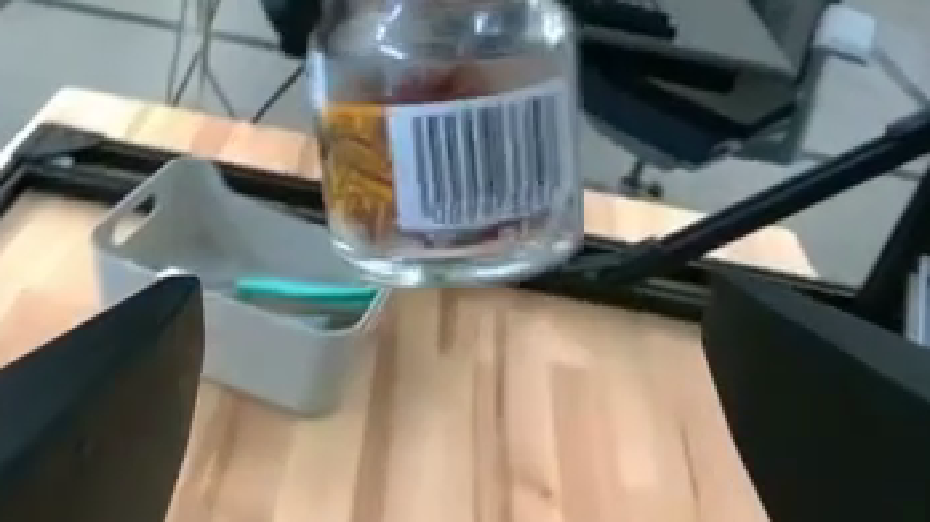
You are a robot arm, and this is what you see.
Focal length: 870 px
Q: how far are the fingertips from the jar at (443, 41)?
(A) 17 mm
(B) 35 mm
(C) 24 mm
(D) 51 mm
B
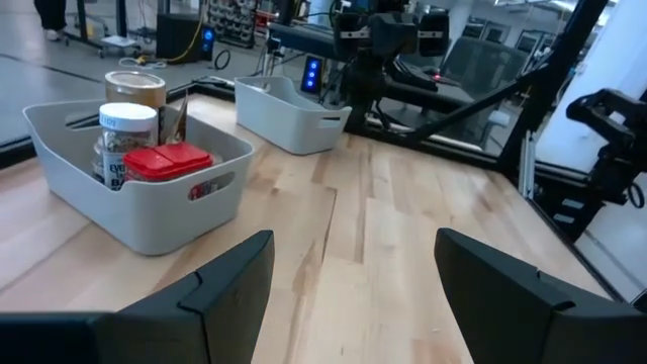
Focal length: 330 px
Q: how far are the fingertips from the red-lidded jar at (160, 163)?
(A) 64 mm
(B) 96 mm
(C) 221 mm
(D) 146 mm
C
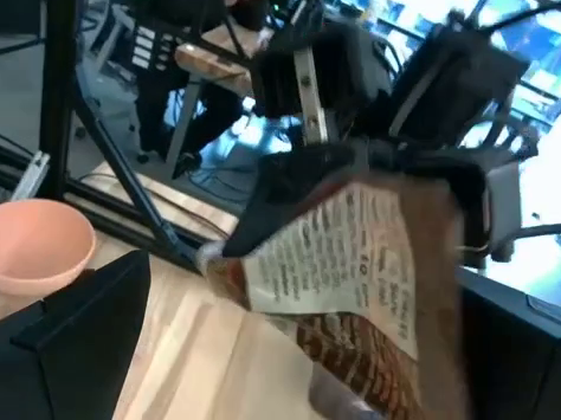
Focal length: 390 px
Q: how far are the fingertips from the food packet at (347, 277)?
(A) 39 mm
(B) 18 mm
B
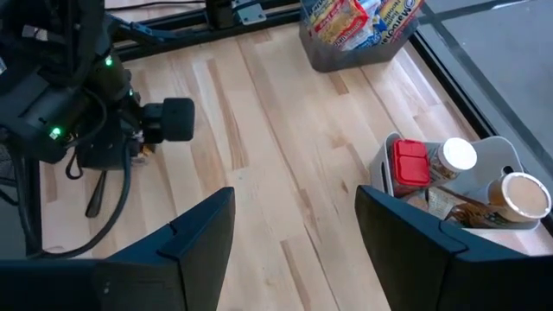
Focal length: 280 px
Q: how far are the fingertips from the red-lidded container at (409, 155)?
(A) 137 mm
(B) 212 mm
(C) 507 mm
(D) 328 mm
D
